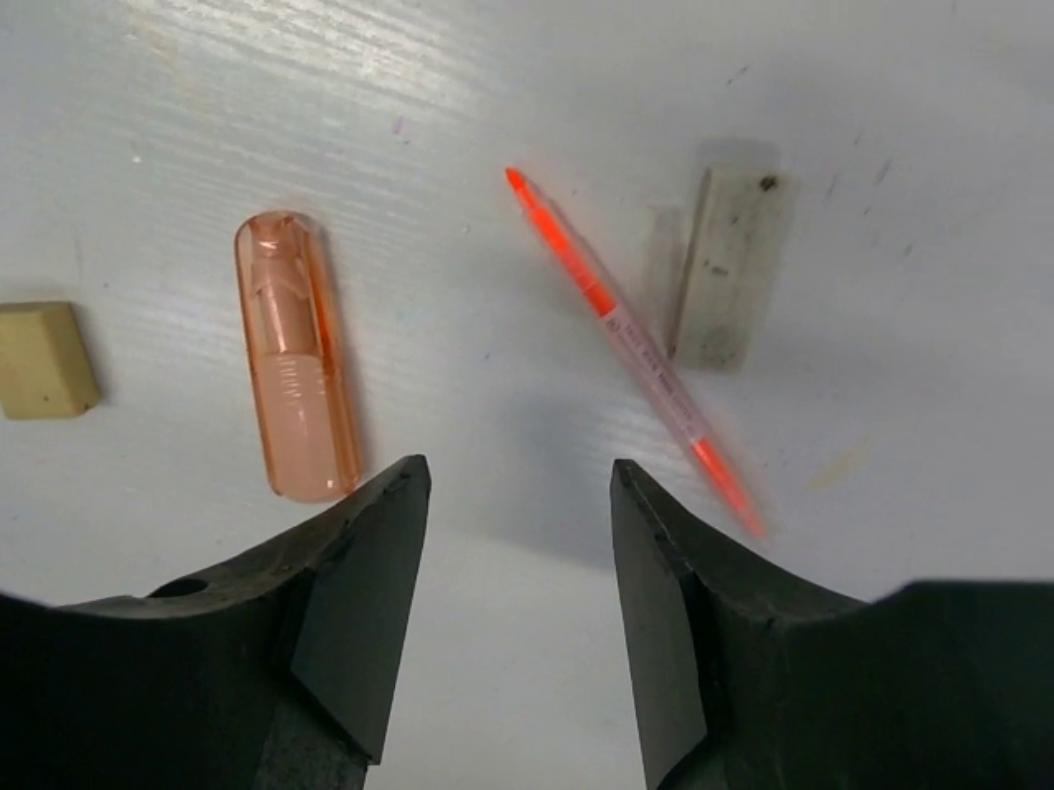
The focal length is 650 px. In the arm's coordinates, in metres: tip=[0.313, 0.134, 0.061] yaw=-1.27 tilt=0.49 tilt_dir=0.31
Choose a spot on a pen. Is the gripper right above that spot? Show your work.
Pen: at (628, 333)
Where the gripper would land: (524, 395)
Offset right in the picture ≈ 0.030 m
Offset up in the picture ≈ 0.020 m
Picture right, in the arm's axes = (cos(yaw), sin(yaw)) = (cos(-1.27), sin(-1.27)) = (0.296, -0.955)
Picture up, in the arm's axes = (-sin(yaw), cos(yaw)) = (0.955, 0.296)
Move = offset right × picture right + offset up × picture up = 0.030 × (0.296, -0.955) + 0.020 × (0.955, 0.296) = (0.028, -0.023) m
Target = tip + move = (0.313, 0.134) + (0.028, -0.023) = (0.341, 0.111) m
Distance to move = √(0.028² + (-0.023)²) = 0.036 m
Lined up (within 0.02 m)? 0.036 ≥ 0.02, so no
